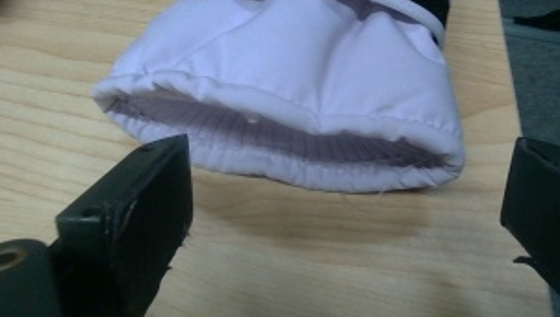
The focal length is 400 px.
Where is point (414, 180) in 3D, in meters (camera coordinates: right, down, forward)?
(0.042, 0.007, 0.123)

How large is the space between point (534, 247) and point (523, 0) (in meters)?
1.439

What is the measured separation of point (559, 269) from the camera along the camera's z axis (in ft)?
0.241

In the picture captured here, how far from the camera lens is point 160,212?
0.265 ft

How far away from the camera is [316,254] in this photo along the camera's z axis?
11.9 cm

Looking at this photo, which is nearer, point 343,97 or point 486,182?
point 343,97

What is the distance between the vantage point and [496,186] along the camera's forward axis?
129mm

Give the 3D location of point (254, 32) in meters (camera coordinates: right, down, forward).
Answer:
(-0.007, -0.037, 0.117)

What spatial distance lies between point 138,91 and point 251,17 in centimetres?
4.2

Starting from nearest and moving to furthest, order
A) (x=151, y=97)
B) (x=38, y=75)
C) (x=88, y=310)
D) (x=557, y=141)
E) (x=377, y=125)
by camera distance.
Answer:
(x=88, y=310), (x=377, y=125), (x=151, y=97), (x=38, y=75), (x=557, y=141)

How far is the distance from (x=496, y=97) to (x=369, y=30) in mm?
67

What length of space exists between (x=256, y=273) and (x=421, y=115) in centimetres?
6.4

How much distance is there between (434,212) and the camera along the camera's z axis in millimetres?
125

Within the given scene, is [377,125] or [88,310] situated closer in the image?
[88,310]

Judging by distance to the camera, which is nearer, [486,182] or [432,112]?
[432,112]

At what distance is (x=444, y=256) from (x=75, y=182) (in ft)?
0.396

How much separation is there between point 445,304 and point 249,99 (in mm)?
77

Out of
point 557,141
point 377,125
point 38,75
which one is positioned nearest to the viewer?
point 377,125

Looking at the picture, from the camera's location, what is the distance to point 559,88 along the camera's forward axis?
99.2 centimetres

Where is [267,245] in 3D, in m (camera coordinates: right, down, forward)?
(-0.003, 0.026, 0.122)

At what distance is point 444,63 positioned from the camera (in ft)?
0.403

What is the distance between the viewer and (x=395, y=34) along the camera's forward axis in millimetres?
123

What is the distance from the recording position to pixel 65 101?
0.163 meters
